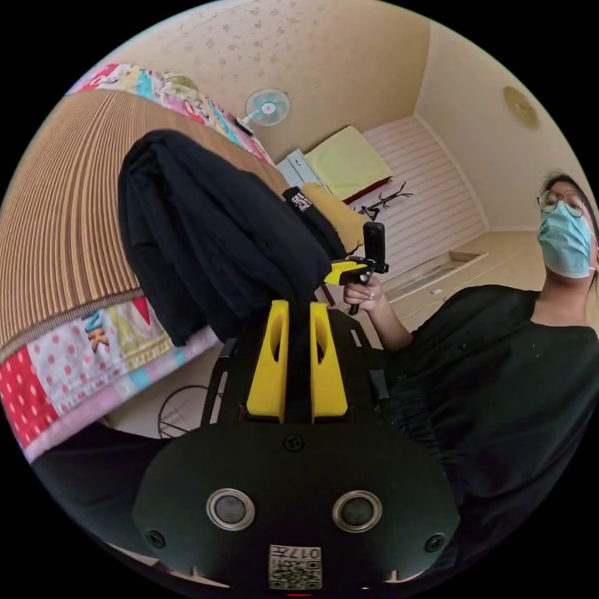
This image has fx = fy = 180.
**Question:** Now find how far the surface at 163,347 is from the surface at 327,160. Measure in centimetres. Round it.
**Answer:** ~301 cm

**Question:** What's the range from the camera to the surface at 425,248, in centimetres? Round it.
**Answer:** It's about 257 cm away.

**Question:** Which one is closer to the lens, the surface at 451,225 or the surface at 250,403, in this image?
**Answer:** That's the surface at 250,403.

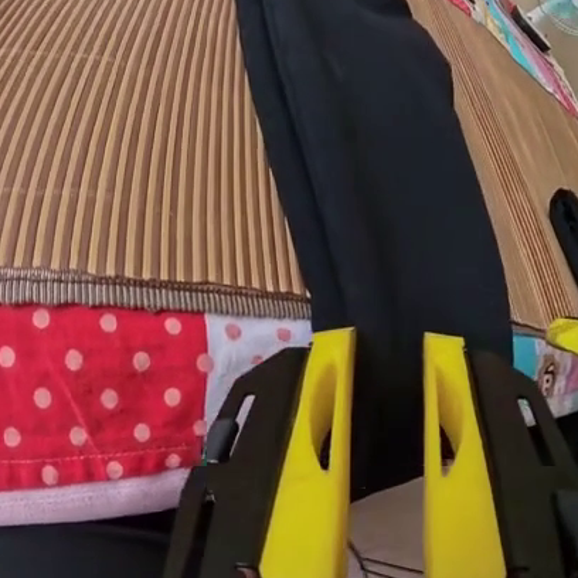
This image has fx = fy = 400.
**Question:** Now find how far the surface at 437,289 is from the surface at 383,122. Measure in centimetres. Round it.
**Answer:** ~16 cm

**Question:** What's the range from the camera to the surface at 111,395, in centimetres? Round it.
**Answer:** It's about 20 cm away.

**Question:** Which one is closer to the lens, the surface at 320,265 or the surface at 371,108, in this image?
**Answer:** That's the surface at 320,265.

